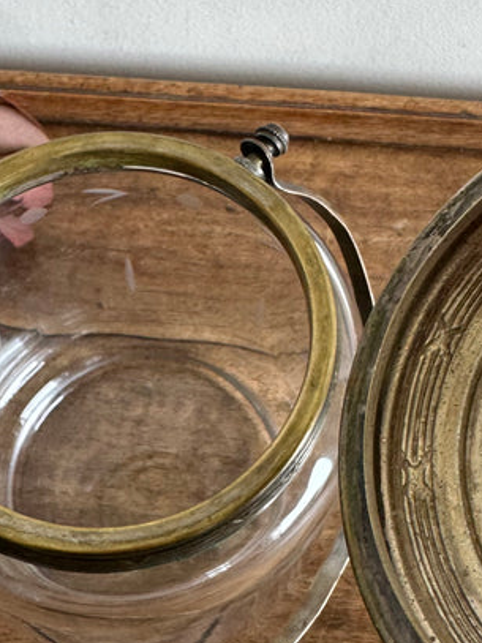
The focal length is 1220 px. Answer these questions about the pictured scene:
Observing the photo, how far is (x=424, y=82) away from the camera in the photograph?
52 cm

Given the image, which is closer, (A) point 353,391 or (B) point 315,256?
(A) point 353,391

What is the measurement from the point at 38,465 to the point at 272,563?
12 cm

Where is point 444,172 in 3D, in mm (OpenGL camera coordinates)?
(83, 60, -490)

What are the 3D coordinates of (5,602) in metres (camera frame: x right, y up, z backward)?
(-0.08, -0.09, -0.42)

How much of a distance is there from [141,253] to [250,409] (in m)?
0.07

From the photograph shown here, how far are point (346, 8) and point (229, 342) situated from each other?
141 mm

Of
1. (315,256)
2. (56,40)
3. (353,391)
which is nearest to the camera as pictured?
(353,391)

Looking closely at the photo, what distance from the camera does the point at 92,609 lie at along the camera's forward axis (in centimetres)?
41

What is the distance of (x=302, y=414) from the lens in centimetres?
35

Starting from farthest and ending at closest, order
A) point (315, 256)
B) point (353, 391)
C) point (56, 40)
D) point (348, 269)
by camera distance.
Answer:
point (56, 40) > point (348, 269) > point (315, 256) > point (353, 391)

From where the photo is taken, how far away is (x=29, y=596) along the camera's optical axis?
41 cm

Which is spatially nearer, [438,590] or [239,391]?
[438,590]

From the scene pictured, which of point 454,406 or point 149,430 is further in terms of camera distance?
point 149,430

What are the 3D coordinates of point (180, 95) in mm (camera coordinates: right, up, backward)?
(-25, 95, -512)

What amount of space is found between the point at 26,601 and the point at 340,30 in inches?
9.9

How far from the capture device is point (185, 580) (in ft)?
1.30

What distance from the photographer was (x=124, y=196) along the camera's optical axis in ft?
1.51

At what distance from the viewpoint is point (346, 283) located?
43 cm

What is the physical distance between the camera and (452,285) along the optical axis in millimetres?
321

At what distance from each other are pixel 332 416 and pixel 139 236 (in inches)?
5.3

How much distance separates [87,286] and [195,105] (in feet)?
0.29

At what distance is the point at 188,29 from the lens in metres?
0.51
